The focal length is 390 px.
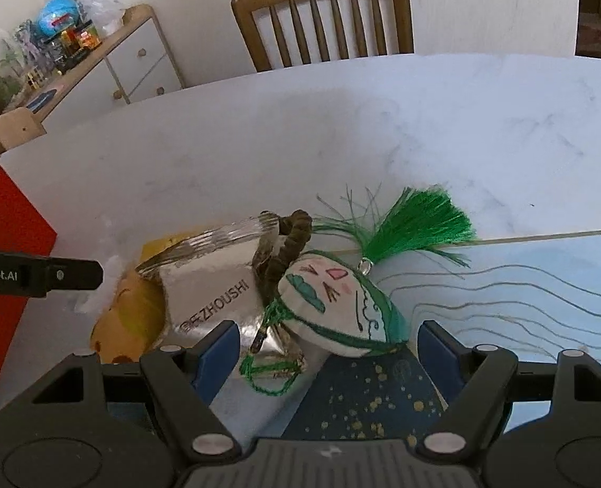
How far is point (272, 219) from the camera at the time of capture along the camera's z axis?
24.7 cm

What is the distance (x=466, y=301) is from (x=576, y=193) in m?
0.129

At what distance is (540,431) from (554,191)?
0.251 m

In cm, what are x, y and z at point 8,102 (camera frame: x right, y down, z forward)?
(-72.8, -33.7, 73.4)

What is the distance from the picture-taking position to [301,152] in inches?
13.65

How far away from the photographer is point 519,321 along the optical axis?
198mm

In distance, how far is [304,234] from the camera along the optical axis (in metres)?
0.226

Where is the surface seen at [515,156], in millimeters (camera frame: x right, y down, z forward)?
(171, -70, 278)

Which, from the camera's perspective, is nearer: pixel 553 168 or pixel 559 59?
pixel 553 168

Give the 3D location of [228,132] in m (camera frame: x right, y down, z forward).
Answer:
(-0.076, -0.116, 0.402)

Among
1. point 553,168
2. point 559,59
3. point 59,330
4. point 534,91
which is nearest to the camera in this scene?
point 553,168

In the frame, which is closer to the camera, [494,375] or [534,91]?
[494,375]

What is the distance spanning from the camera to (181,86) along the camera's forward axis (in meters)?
1.175

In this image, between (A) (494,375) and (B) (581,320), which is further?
(B) (581,320)

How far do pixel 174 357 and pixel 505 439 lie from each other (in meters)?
0.078

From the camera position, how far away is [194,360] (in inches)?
3.92

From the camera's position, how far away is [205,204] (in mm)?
337

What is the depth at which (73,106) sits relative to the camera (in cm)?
72.6

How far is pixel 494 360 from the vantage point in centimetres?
8.3

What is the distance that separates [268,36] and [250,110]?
0.672m

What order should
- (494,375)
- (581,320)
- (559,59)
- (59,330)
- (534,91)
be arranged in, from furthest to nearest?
(559,59)
(534,91)
(59,330)
(581,320)
(494,375)

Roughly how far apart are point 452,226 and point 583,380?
0.186 metres

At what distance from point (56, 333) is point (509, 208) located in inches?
14.69
